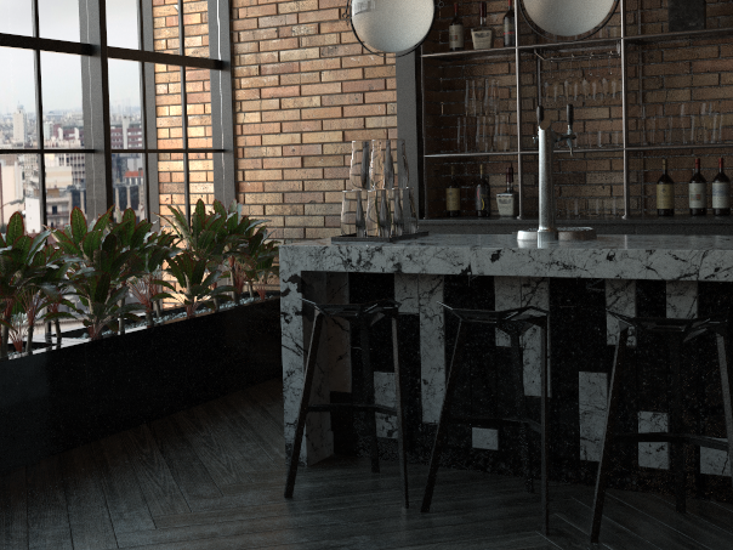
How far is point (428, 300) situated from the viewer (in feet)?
14.1

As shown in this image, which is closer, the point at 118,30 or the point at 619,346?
the point at 619,346

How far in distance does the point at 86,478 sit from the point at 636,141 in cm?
348

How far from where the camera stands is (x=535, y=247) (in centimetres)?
393

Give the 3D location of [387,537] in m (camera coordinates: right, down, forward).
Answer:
(0.07, 0.85, 3.57)

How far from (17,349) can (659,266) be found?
9.10 ft

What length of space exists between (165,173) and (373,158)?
209 centimetres

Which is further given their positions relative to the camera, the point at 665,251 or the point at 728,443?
the point at 665,251

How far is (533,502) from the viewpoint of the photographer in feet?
12.9

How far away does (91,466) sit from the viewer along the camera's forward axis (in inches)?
175

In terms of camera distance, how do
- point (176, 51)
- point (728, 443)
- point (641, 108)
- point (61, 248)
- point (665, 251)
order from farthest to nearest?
1. point (176, 51)
2. point (641, 108)
3. point (61, 248)
4. point (665, 251)
5. point (728, 443)

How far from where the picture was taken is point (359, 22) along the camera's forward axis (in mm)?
4319

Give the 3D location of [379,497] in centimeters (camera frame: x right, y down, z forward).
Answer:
(4, 81, 400)

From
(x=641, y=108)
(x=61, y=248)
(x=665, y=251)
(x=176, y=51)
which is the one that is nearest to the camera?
(x=665, y=251)

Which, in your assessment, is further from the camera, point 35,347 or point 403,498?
point 35,347

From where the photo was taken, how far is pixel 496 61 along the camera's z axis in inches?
248

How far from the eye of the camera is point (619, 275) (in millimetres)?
3749

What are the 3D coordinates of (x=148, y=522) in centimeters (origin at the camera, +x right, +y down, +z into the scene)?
(-76, 86, 373)

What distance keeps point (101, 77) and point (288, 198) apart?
1484 millimetres

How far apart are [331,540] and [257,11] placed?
3917 mm

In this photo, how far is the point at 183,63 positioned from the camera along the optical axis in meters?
6.29

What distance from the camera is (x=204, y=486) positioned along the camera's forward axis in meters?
4.15

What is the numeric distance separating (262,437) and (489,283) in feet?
4.49
